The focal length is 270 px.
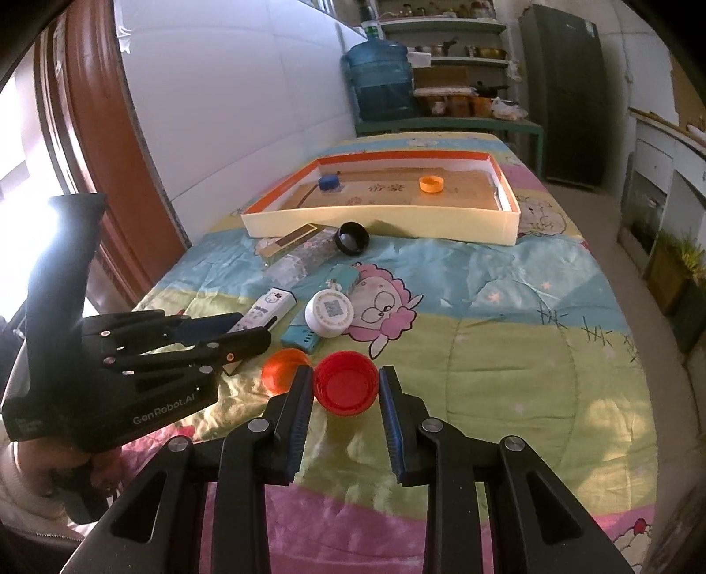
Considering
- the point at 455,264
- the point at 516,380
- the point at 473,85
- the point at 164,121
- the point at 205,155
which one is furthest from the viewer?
the point at 473,85

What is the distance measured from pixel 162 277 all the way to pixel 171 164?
167 mm

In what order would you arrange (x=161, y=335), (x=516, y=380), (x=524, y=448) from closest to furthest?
(x=524, y=448) < (x=516, y=380) < (x=161, y=335)

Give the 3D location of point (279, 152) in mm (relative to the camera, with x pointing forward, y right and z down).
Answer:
(538, -154, -338)

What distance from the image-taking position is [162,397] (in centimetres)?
8.8

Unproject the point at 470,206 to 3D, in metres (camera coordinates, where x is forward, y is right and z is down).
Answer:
(0.268, 0.136, -0.107)

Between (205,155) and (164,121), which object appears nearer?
(164,121)

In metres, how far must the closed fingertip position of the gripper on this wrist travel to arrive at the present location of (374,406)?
0.023

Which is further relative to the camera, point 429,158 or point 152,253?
point 429,158

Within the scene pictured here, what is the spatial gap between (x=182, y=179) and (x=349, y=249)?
0.296 metres

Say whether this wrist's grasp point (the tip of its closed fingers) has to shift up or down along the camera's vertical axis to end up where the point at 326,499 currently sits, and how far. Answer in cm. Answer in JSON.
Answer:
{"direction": "down", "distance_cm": 5.5}

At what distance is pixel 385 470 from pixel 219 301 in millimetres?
198

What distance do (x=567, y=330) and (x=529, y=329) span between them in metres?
0.030

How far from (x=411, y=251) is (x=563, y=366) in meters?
0.153

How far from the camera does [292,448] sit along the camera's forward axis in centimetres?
7.3

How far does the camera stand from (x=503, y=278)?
184 millimetres

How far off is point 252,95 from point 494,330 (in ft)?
1.937

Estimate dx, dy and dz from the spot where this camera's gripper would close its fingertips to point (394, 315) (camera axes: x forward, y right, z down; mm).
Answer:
(51, 30, -28)

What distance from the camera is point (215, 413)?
0.147 meters

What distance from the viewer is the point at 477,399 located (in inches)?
4.91

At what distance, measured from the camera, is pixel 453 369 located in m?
0.141

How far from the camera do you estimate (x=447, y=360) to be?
0.147m

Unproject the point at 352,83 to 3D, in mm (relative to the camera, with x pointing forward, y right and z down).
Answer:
(889, 21, -938)

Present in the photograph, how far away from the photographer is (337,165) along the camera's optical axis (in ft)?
1.434

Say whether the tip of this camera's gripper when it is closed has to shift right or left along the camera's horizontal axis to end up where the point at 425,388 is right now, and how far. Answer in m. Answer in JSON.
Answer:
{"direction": "right", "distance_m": 0.040}

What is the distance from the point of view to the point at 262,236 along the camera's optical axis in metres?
0.308

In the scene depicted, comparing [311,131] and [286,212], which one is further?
[311,131]
